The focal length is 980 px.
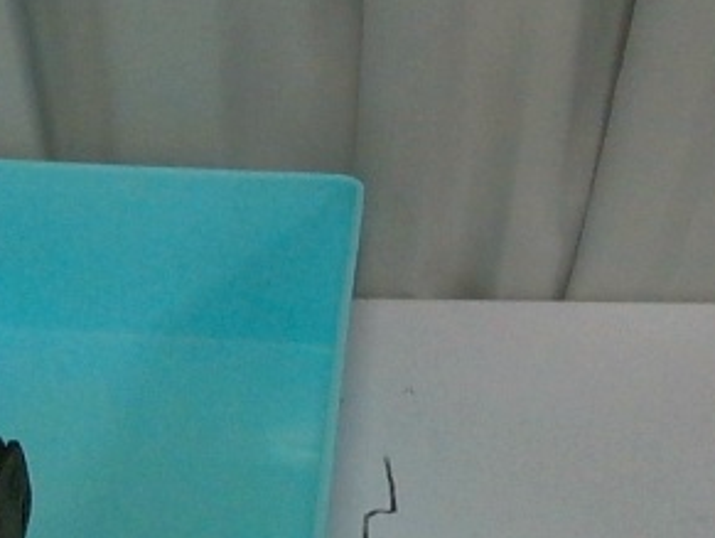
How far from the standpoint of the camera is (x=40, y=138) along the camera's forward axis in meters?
0.509

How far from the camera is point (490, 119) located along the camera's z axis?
0.513 m

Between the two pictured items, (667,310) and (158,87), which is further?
(667,310)

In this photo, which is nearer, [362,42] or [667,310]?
[362,42]

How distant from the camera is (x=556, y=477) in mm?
471

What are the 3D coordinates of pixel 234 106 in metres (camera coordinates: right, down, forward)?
(-0.064, -0.084, 0.506)

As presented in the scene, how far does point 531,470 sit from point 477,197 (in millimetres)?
155

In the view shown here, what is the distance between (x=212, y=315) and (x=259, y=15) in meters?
0.162

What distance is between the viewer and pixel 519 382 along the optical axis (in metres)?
0.530

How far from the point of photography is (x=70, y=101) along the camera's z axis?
1.670 feet

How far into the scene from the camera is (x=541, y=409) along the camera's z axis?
0.511m

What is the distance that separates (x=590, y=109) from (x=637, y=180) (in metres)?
0.050

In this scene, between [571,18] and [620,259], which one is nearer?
[571,18]

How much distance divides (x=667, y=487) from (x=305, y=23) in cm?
28.2

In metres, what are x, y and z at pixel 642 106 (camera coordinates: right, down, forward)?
(0.145, -0.083, 0.502)

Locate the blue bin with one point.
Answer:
[325,281]

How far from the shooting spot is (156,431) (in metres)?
0.478

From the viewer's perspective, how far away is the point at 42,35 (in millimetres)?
486
